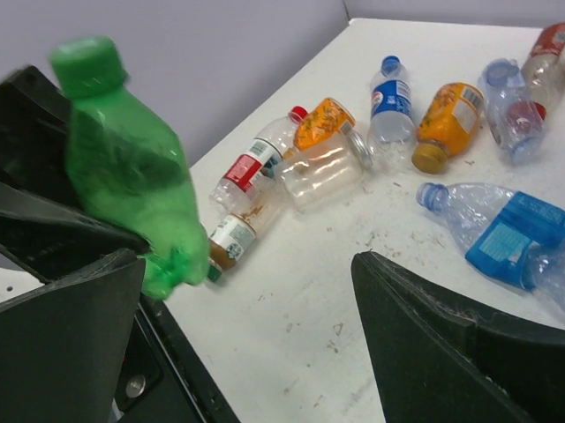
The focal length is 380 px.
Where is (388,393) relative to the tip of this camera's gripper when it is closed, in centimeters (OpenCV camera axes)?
(4.5, 3.6, -3.3)

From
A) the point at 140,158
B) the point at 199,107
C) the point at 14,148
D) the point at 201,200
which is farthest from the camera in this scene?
the point at 199,107

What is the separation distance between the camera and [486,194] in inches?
16.41

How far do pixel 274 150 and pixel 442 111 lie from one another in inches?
9.68

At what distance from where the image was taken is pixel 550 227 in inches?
14.68

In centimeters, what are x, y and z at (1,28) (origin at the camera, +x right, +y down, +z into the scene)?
(-41.3, -27.0, 52.7)

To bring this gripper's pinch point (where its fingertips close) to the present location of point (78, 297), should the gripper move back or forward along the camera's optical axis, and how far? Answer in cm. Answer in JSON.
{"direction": "back", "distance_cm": 5.6}

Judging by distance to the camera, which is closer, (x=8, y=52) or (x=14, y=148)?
(x=14, y=148)

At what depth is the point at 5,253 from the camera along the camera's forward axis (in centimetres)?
20.8

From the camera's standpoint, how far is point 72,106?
17.2 cm

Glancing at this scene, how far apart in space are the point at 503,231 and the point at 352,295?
6.68 inches

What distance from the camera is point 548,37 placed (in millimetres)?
502

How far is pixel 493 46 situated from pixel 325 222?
40.0 cm

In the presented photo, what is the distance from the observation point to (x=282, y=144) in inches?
24.51

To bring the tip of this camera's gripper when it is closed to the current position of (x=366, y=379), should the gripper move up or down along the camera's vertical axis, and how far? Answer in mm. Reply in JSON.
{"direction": "down", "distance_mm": 150}

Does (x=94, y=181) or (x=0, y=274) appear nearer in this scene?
(x=94, y=181)

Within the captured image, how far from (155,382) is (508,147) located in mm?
512

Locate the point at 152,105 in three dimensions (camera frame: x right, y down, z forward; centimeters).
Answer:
(-24.8, -20.2, 71.0)

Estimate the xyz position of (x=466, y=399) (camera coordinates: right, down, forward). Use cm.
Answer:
(3.5, 3.6, 7.5)

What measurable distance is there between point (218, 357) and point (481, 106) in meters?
0.465

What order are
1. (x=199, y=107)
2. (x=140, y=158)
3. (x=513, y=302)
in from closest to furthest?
1. (x=140, y=158)
2. (x=513, y=302)
3. (x=199, y=107)

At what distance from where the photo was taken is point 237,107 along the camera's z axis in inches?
32.51

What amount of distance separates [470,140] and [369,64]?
0.297m

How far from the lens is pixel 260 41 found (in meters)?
0.793

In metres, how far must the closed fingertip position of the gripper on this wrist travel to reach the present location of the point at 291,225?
0.413

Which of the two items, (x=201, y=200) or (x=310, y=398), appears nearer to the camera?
(x=310, y=398)

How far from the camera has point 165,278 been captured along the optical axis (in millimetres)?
235
